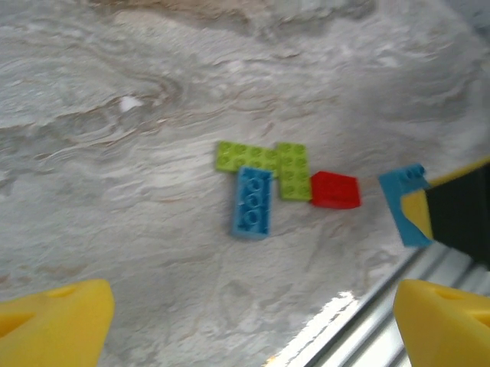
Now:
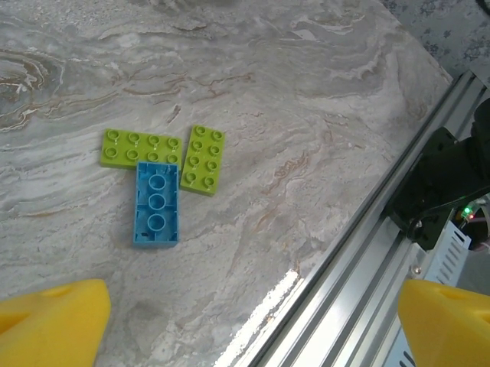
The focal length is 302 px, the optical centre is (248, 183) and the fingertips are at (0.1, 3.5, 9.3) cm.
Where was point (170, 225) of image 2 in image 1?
[261, 221]
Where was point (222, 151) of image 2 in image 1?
[306, 164]
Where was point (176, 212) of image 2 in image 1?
[267, 211]
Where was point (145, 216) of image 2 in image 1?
[243, 211]
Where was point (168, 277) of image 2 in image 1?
[256, 264]
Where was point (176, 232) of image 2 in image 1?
[266, 228]
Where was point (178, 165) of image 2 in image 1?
[273, 173]
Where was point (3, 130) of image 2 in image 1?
[143, 134]
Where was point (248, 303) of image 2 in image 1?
[320, 299]
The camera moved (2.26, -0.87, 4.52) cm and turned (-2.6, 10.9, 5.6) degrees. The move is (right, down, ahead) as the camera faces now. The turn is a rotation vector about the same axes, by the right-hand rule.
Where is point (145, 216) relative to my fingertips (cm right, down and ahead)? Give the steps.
Same point in image 1: (243, 211)
Lens distortion: small
Without the rotation = (243, 211) rotated by (2.6, -10.9, -5.6) degrees = (187, 201)
Parallax in x = 187 - 145 = 42 px
Pixels from centre = 187 - 248 = -61 px
Depth = (focal length × move right - pixels from centre × move ahead) / parallax = (302 × 2.26 - (-61) × 4.52) / 42 = (682.52 - (-275.72)) / 42 = 958.24 / 42 = 22.8 cm
Right of the camera = (x - centre x) × depth / focal length = (145 - 248) × 22.8 / 302 = -7.8 cm
Down from the camera = (y - centre y) × depth / focal length = (216 - 183) × 22.8 / 302 = 2.5 cm
From the fingertips = (right, down, depth) - fingertips = (-7.8, 2.5, 22.8) - (0.1, 3.5, 9.3) = (-7.9, -1.0, 13.5) cm
Is that point where the fingertips would close? no
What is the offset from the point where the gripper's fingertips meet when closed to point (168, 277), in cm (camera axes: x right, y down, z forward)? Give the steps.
Same point in image 1: (256, 264)
Lens distortion: small
Without the rotation = (256, 264) rotated by (2.6, -10.9, -5.6) degrees = (206, 252)
Parallax in x = 206 - 168 = 38 px
Pixels from centre = 206 - 248 = -42 px
Depth = (focal length × move right - pixels from centre × move ahead) / parallax = (302 × 2.26 - (-42) × 4.52) / 38 = (682.52 - (-189.84)) / 38 = 872.36 / 38 = 23.0 cm
Right of the camera = (x - centre x) × depth / focal length = (168 - 248) × 23.0 / 302 = -6.1 cm
Down from the camera = (y - centre y) × depth / focal length = (277 - 183) × 23.0 / 302 = 7.2 cm
From the fingertips = (right, down, depth) - fingertips = (-6.1, 7.2, 23.0) - (0.1, 3.5, 9.3) = (-6.2, 3.7, 13.7) cm
Is that point where the fingertips would close? no
